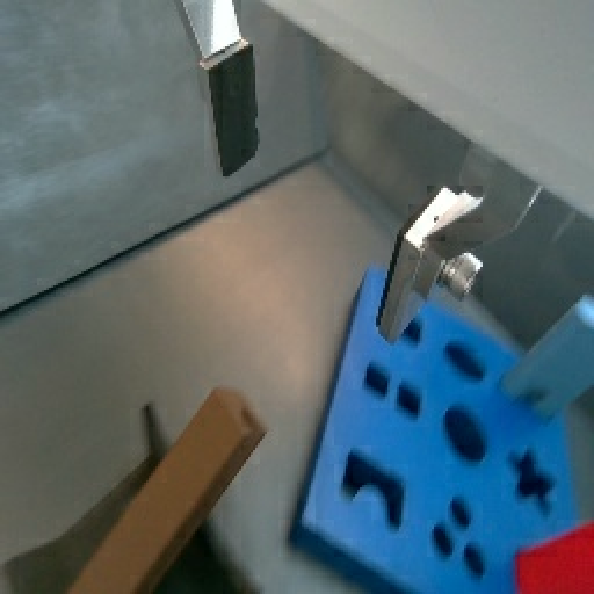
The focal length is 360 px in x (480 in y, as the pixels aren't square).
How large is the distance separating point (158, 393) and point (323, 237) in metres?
0.264

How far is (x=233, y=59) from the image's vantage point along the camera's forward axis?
13.8cm

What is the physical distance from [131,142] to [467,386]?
0.407m

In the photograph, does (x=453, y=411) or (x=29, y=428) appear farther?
(x=453, y=411)

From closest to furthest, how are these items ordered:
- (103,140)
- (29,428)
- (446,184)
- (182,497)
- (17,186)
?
(182,497), (29,428), (17,186), (103,140), (446,184)

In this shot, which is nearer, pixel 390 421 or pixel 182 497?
pixel 182 497

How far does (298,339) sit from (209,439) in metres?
0.211

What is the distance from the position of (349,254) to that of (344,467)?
251mm

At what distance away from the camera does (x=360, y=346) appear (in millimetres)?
354

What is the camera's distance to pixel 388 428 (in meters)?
0.318

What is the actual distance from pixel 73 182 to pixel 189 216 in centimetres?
12.5

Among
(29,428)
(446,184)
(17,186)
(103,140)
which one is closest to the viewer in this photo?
(29,428)

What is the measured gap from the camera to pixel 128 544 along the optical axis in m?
0.198

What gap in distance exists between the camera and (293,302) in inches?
16.77

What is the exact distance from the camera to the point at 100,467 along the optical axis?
292mm

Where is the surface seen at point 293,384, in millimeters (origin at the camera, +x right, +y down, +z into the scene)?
(3, 68, 374)

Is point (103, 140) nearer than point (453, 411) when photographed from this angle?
No

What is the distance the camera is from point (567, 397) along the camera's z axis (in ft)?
1.132

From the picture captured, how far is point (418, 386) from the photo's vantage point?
34.8cm

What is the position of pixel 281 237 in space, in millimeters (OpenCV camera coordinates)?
(-11, -58, 475)

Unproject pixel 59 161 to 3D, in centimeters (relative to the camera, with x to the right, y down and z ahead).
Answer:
(-22.9, -10.1, 35.5)

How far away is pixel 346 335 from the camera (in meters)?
0.383

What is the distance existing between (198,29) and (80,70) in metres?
0.314
